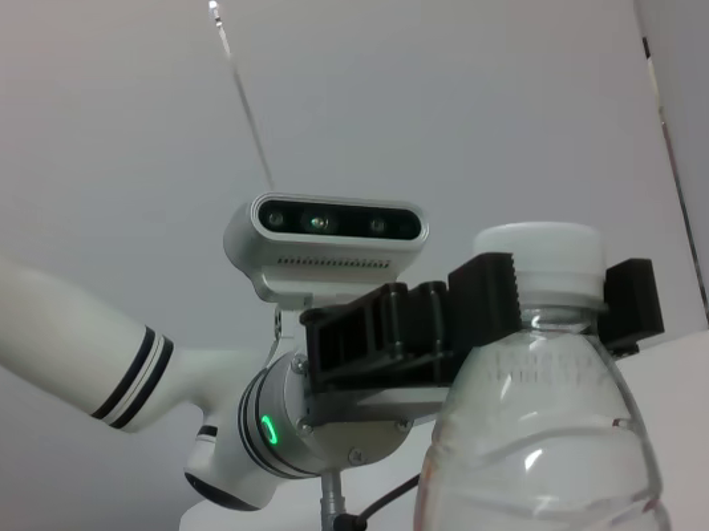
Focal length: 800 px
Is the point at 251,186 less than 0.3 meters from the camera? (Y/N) N
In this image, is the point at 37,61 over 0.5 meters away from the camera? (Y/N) Y
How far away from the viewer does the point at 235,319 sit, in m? 0.841 meters
